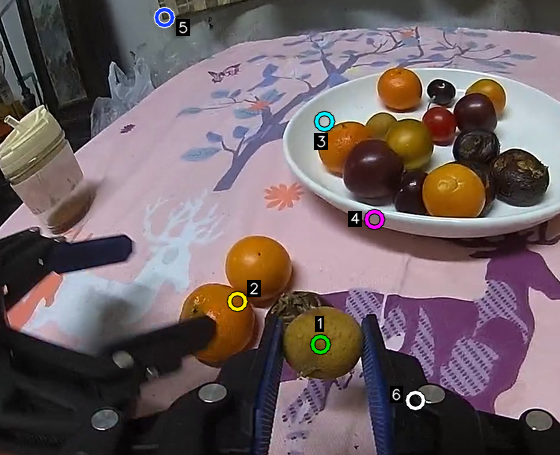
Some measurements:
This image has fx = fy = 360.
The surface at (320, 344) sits 0.105 m from the camera.
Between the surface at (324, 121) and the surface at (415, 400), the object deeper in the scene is the surface at (324, 121).
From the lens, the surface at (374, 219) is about 0.200 m away.
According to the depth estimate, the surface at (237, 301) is 0.186 m from the camera.
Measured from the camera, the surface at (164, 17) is 1.183 m away.
